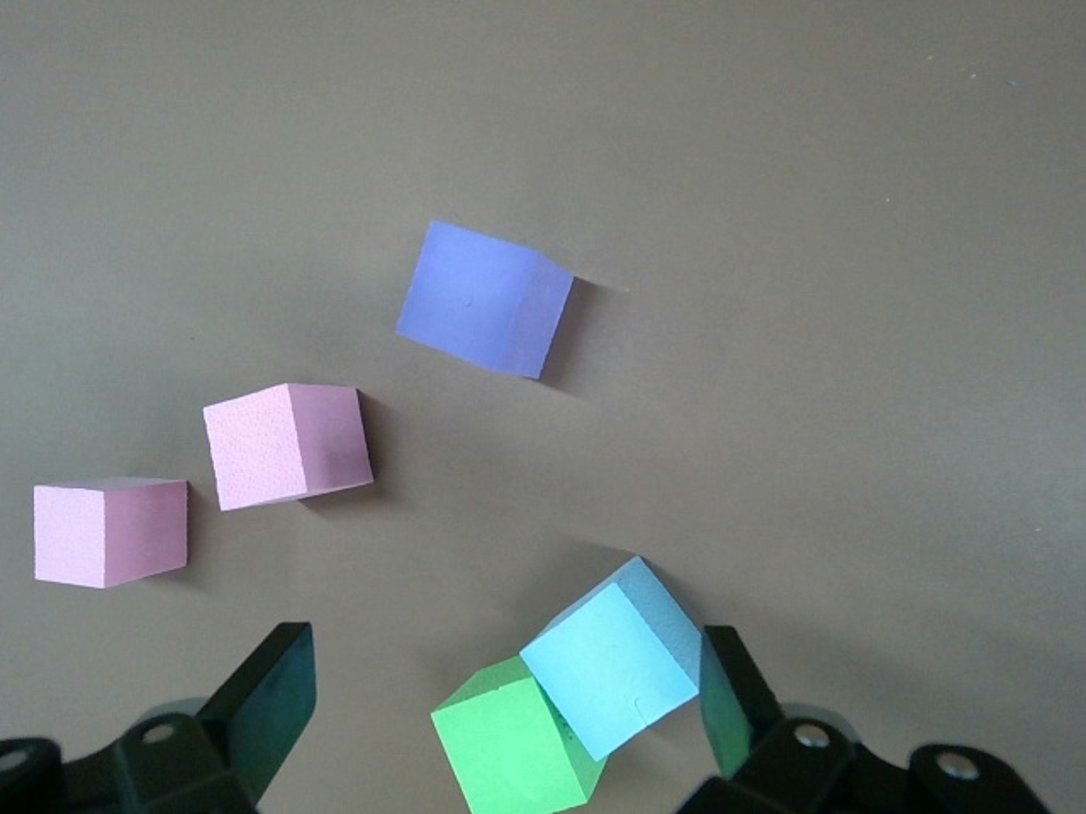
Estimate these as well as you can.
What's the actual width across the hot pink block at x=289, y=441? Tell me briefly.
It measures about 0.083 m.
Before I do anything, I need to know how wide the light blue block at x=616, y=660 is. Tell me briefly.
Roughly 0.079 m.
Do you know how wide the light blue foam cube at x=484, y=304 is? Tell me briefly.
Around 0.080 m, I'd say.
